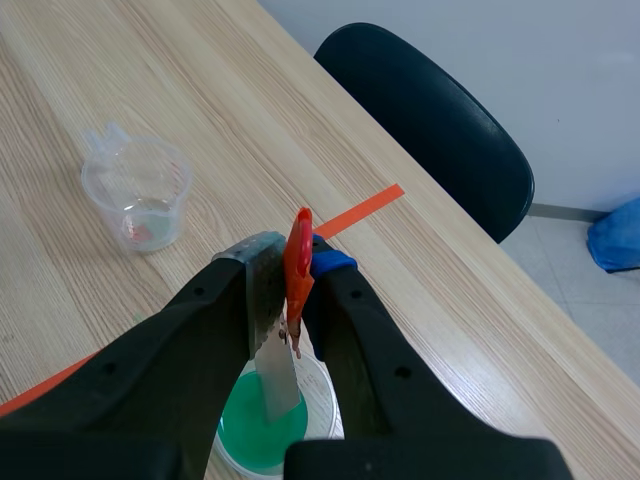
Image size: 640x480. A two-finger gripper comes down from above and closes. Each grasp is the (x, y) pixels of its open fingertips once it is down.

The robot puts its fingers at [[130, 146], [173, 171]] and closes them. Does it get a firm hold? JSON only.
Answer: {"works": false, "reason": "too_narrow"}

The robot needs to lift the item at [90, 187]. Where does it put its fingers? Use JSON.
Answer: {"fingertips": [[79, 164], [134, 179]]}

